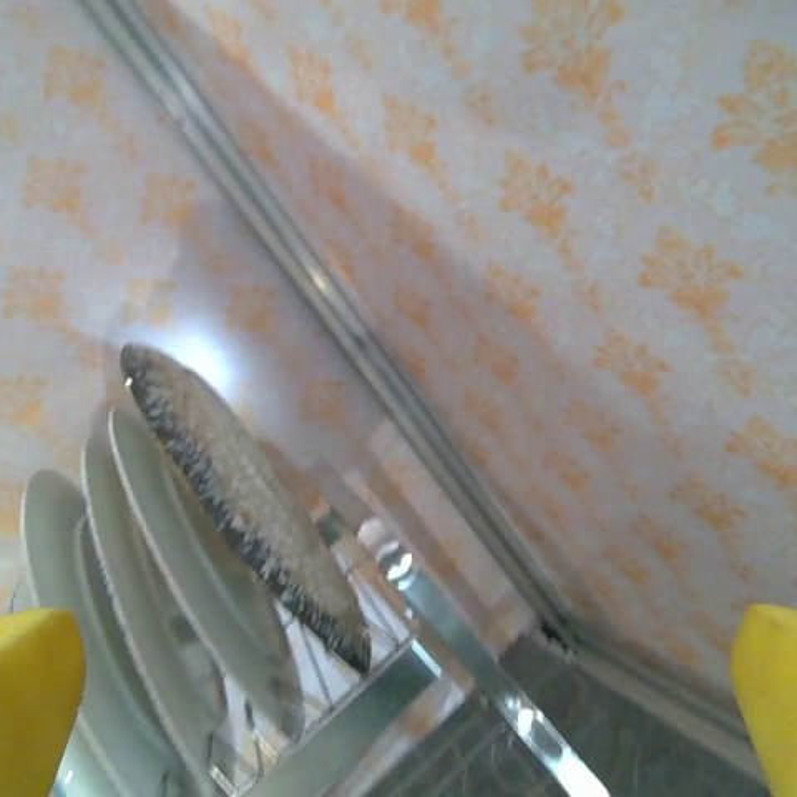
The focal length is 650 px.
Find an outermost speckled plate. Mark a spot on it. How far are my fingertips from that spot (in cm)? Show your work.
Where the fingertips would meet: pixel (407, 637), depth ≈ 9.3 cm
Outermost speckled plate: pixel (259, 518), depth ≈ 35.0 cm
Ahead = object depth − fingertip depth = 35.0 − 9.3 = 25.7 cm
Right of the fingertips ≈ -7.9 cm
Down from the fingertips ≈ 3.3 cm
Total distance = √(ahead² + right² + down²) = √(25.7² + (-7.9)² + 3.3²) = 27.1 cm
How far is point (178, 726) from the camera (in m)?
0.33
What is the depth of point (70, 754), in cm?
33.7
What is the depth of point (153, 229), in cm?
59.1
